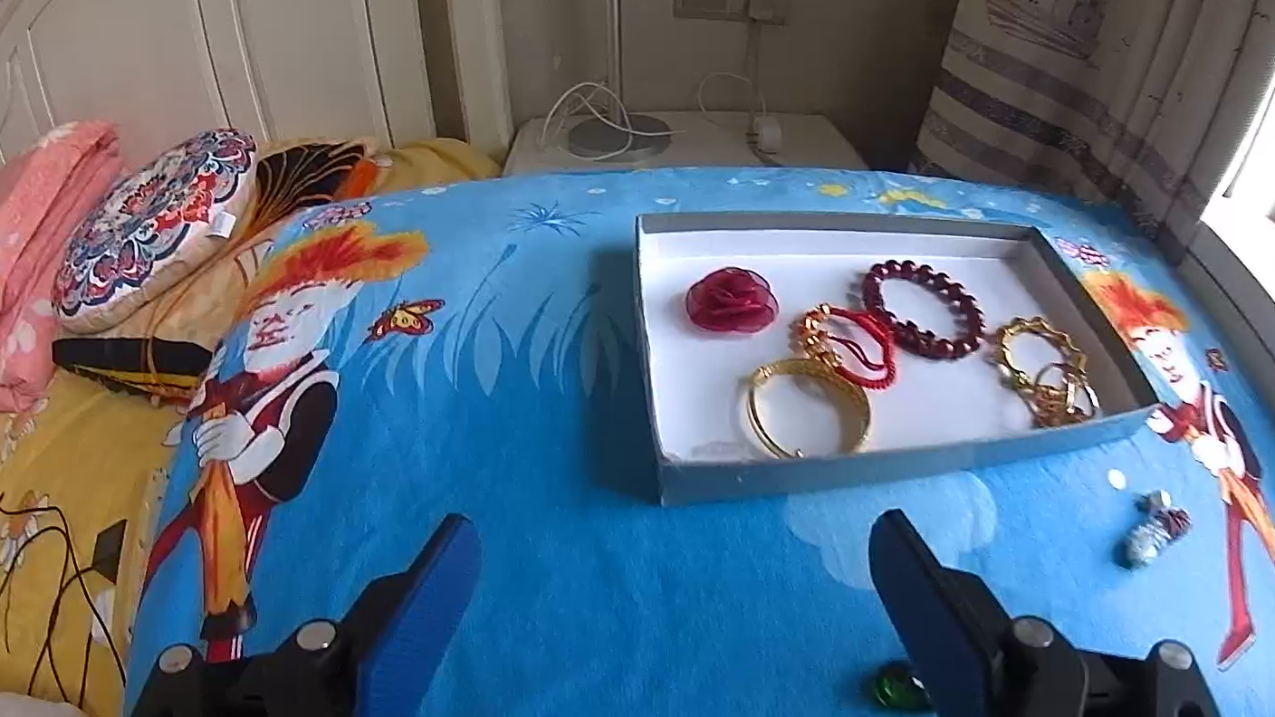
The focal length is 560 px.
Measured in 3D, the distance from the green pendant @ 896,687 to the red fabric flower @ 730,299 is 195mm.
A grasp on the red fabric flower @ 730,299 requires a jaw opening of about 47mm.
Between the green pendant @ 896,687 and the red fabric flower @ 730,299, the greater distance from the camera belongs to the red fabric flower.
